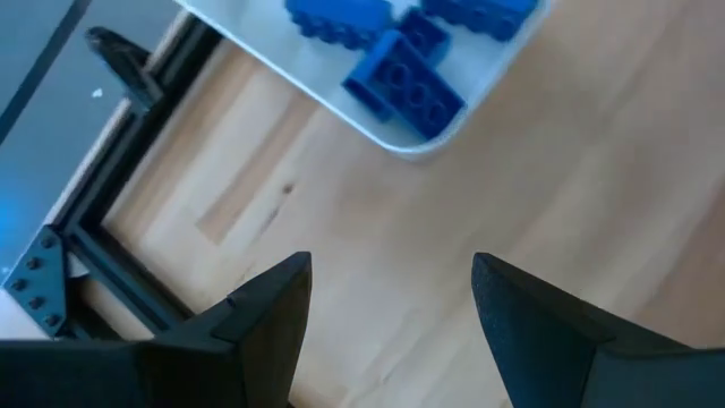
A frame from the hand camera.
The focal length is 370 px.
In the wrist view, how should the gripper be shifted to sit in line with the black frame rail? Tell me briefly.
25.5 cm left and 9.3 cm down.
Check whether the end effector's approach axis comes within 2.6 cm of the blue block @ (x=393, y=83). Yes or no?
no
Robot self-check: advance 5 cm in gripper direction; still short of the blue block @ (x=393, y=83)? Yes or no?
yes
